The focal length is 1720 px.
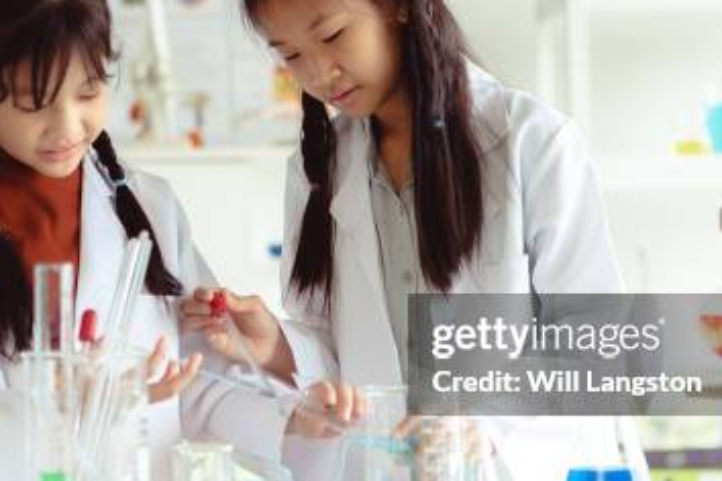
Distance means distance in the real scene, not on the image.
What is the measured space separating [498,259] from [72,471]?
75 cm

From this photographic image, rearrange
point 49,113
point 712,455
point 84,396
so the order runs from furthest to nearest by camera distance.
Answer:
point 712,455 → point 49,113 → point 84,396

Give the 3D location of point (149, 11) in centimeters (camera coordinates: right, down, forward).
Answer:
(-49, -53, 394)

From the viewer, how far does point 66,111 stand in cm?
181

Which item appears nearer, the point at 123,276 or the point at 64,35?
the point at 123,276

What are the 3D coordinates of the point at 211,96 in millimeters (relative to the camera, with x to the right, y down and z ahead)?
(-367, -352, 4199)

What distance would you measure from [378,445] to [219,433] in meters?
0.30

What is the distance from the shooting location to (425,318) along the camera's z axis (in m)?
2.12

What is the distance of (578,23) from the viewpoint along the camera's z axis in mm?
3833

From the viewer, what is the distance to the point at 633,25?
168 inches

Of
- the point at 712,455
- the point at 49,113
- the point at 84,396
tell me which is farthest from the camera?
the point at 712,455

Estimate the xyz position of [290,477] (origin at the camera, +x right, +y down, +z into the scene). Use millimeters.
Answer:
(-77, 258, 1873)

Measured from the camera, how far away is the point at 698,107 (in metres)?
4.26

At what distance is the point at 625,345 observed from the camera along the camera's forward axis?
2078 mm

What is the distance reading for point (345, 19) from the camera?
1988 mm

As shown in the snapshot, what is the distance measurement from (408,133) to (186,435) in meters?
0.48

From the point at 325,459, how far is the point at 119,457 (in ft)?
1.25

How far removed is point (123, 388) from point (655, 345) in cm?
103

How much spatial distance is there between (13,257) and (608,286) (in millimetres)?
692

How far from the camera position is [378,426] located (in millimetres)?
1612

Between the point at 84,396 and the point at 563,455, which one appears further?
the point at 563,455

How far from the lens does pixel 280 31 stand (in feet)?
6.60

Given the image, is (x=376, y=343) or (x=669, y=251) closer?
(x=376, y=343)
